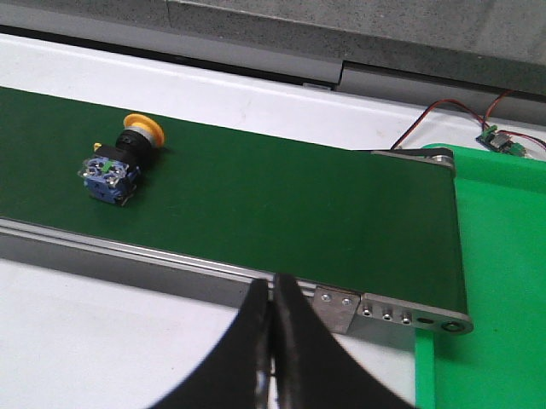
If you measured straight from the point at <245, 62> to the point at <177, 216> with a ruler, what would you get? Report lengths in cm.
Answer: About 31.3 centimetres
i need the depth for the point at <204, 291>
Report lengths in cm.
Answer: About 35.9 centimetres
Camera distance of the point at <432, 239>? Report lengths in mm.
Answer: About 342 millimetres
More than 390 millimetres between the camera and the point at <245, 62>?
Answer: Yes
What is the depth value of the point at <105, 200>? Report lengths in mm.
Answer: About 343 millimetres
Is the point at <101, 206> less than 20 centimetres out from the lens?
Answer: No
